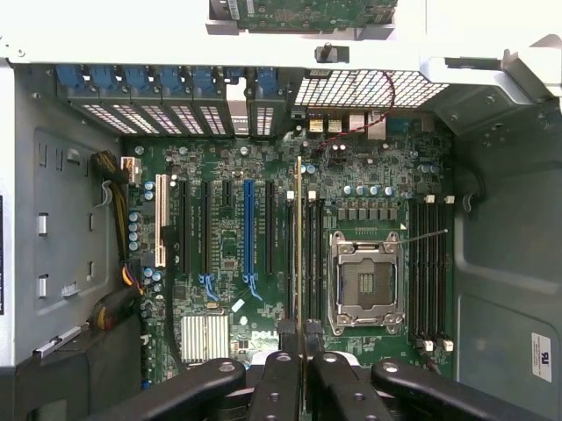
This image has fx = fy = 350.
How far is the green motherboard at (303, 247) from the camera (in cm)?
34.4
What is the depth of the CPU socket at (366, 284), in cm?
34.2
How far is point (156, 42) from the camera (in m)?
0.184
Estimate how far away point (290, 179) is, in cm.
34.0
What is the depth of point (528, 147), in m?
0.256
